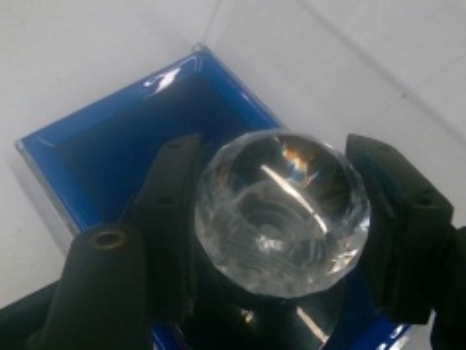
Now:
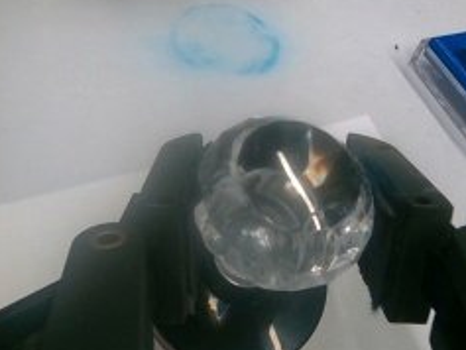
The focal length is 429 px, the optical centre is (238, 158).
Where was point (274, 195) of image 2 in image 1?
moved
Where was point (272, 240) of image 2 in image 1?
moved
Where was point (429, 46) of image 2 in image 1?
[25, 147]
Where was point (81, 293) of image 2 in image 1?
on the gripper
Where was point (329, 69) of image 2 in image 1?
out of view
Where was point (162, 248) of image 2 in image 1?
on the gripper
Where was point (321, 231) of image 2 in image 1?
moved
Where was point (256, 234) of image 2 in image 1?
moved
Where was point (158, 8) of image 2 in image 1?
out of view
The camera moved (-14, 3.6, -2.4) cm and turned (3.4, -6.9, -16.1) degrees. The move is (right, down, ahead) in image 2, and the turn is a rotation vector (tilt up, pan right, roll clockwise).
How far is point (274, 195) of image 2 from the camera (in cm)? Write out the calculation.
Same point in image 1: it moved, so can't triangulate
Estimated depth ≈ 8.1 cm
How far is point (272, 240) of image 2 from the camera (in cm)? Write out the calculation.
Same point in image 1: it moved, so can't triangulate
Estimated depth ≈ 7.9 cm
